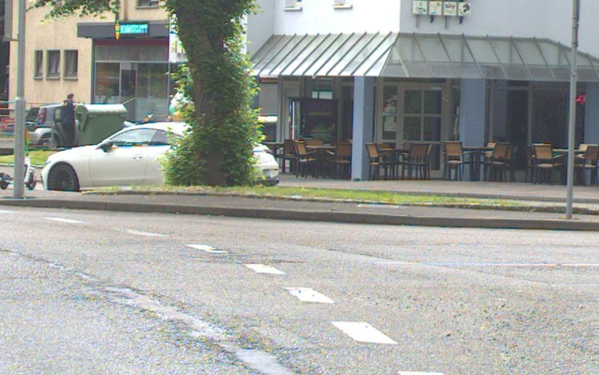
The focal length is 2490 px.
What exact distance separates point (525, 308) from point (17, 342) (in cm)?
485

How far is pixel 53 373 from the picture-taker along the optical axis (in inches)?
526

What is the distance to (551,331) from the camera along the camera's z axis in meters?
16.8

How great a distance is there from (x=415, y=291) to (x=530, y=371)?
6.05 m

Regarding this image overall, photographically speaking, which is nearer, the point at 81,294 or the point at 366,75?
the point at 81,294

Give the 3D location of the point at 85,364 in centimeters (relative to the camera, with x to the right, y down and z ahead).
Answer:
(-119, 97, 1389)

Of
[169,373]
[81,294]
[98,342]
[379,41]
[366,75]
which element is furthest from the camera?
[366,75]

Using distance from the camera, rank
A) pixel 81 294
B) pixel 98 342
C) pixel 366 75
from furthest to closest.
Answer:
pixel 366 75, pixel 81 294, pixel 98 342

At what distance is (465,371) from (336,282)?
6894 mm

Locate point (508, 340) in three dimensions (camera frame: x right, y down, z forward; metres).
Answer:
(1.34, 0.97, 16.00)

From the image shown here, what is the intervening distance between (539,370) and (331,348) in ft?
4.91

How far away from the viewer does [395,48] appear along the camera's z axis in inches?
2255

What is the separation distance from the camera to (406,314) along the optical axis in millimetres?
17823

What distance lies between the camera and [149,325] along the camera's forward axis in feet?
53.5

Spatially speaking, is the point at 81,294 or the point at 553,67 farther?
the point at 553,67

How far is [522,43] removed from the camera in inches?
2258

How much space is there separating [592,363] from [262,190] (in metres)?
22.2

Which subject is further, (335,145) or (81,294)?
(335,145)

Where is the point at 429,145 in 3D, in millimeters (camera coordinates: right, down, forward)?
(2994, -973, 57438)

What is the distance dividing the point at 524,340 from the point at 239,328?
1.87 meters

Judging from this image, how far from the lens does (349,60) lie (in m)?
58.0

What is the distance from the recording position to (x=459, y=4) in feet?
185

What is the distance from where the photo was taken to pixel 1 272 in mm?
20808
